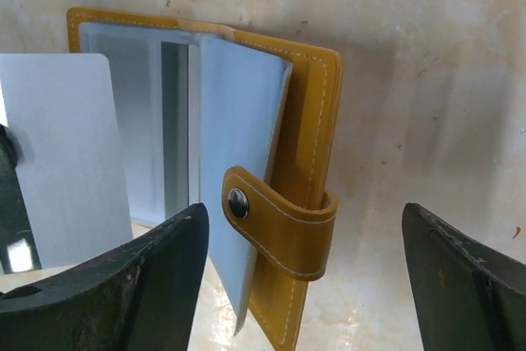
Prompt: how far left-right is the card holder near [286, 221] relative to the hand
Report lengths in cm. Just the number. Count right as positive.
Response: -0.4

